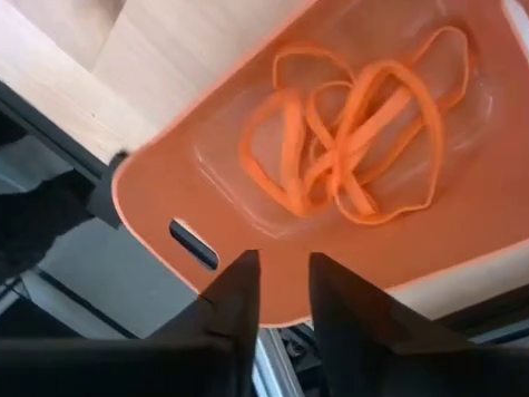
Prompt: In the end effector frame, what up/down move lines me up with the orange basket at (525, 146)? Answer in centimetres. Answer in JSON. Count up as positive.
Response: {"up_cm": 3.0}

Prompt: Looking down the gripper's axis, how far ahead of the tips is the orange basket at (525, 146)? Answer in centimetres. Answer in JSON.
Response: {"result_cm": 3.1}

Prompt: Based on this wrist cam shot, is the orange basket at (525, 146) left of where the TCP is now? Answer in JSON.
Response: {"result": false}

